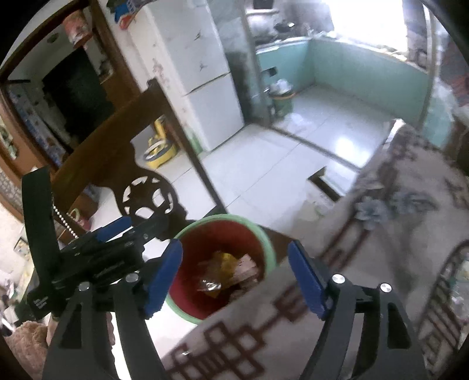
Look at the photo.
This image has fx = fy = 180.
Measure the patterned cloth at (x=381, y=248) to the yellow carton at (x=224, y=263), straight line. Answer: roughly 14.6 in
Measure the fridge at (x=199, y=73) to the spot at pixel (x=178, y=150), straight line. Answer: roughly 34.3 in
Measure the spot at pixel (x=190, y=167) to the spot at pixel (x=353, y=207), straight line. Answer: roughly 58.6 in
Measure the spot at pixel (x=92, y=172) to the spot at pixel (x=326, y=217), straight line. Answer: roughly 19.3 in
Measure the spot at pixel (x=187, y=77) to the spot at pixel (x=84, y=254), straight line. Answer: roughly 54.0 in
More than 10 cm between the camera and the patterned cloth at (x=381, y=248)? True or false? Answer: true
